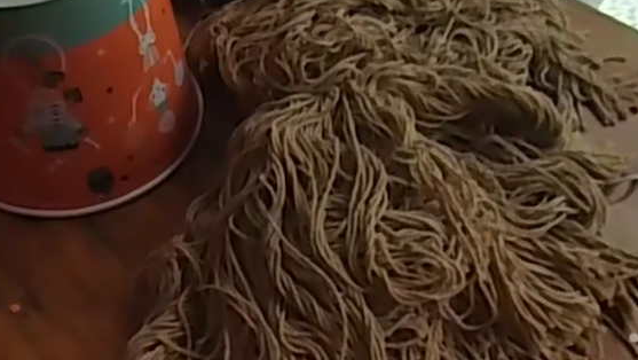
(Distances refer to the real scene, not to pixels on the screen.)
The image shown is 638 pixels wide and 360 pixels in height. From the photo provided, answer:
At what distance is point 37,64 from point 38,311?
0.13 meters

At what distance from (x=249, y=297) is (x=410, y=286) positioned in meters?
0.07

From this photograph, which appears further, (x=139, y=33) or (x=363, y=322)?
(x=139, y=33)

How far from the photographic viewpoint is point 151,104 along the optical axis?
1.403ft

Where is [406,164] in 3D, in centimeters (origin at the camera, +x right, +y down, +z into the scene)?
(4.1, -0.7, 38.5)

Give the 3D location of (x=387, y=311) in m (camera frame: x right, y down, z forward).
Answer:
(0.030, 0.059, 0.357)

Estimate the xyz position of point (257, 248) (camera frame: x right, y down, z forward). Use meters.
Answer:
(-0.030, 0.033, 0.372)

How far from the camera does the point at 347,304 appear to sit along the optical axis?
0.35 meters

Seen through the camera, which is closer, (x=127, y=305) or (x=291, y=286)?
(x=291, y=286)

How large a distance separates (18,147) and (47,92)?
0.150 ft

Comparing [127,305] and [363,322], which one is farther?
[127,305]

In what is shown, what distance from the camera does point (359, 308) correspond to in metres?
0.35

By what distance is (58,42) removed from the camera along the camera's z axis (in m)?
0.37

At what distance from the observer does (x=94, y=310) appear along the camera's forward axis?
1.312 feet

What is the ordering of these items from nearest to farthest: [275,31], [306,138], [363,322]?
[363,322]
[306,138]
[275,31]

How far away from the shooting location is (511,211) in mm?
412

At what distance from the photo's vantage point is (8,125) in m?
0.40

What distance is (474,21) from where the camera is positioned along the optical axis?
1.620ft

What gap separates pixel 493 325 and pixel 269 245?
0.11 m

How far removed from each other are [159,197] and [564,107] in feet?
0.83

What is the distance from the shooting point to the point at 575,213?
0.42 m

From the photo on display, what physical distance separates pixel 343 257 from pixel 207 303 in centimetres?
7.3

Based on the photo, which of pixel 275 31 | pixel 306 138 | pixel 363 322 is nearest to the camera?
pixel 363 322
